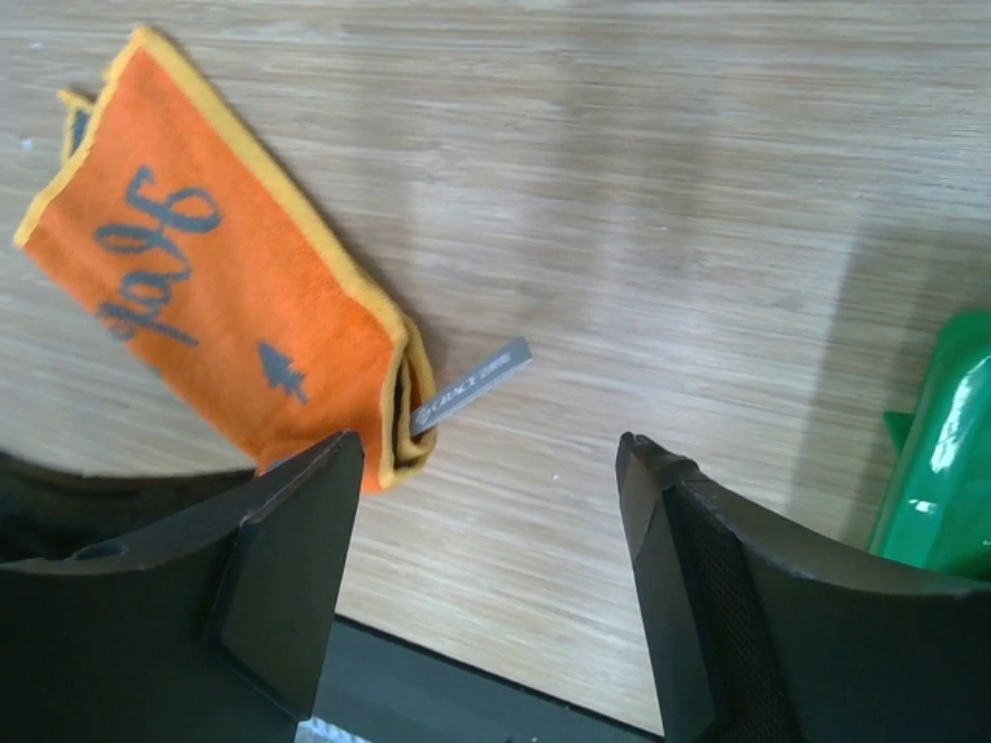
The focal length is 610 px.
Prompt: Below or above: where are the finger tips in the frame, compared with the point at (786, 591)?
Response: above

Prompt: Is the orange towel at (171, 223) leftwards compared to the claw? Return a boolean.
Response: true

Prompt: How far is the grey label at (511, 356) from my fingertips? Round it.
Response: 9 cm

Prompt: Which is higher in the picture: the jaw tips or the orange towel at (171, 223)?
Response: the orange towel at (171, 223)

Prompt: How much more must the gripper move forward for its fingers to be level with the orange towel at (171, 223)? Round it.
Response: 15 cm

